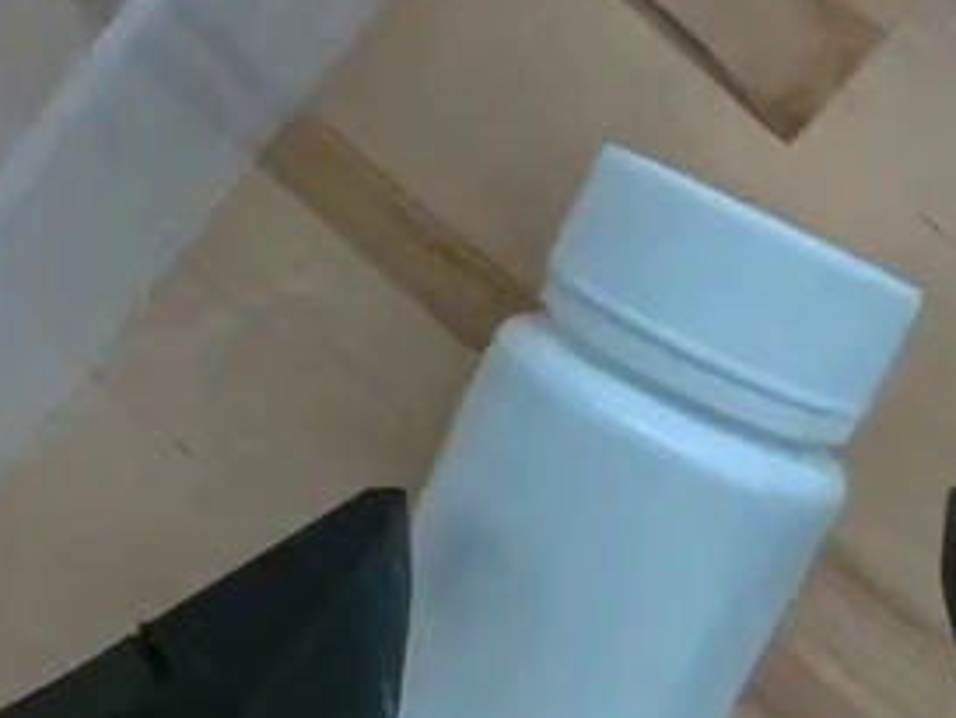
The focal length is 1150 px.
Before I do anything, I need to know how wide the white cap near [737, 309] is. Roughly is fine. Tell me briefly. About 2 centimetres, judging by the image.
Q: distance between the white cap near [737, 309] and the bottle near [628, 502]? Roughly is fine. Tell me briefly. That's roughly 2 centimetres.
How far back from the lens is the white cap near [737, 309]? Roughly is fine. Tell me briefly. Depth: 10 centimetres.
how long the white cap near [737, 309] is? Roughly is fine. Tell me briefly. Looks like 3 centimetres.
